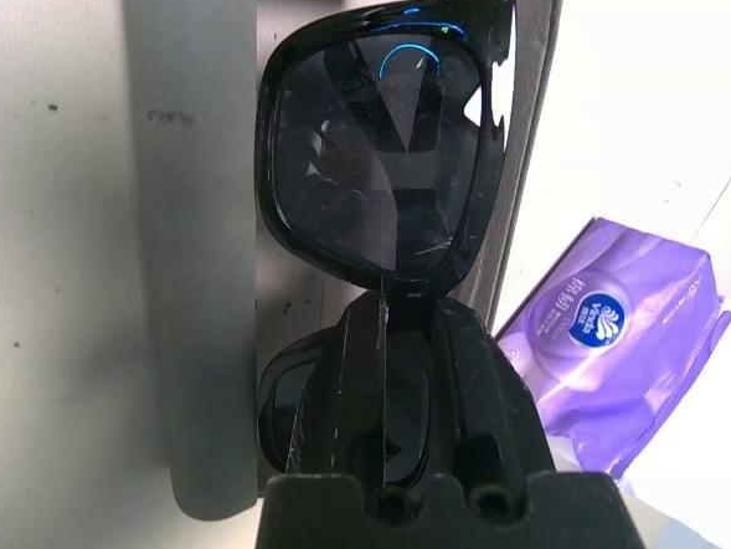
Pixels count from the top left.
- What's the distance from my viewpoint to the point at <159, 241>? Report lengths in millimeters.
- 115mm
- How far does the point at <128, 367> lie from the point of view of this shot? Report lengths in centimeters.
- 13.5cm
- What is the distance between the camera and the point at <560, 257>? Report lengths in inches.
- 10.3in
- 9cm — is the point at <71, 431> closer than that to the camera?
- Nope
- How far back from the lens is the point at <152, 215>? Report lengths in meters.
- 0.114m
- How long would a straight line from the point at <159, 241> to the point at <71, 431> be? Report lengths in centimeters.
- 6.2cm
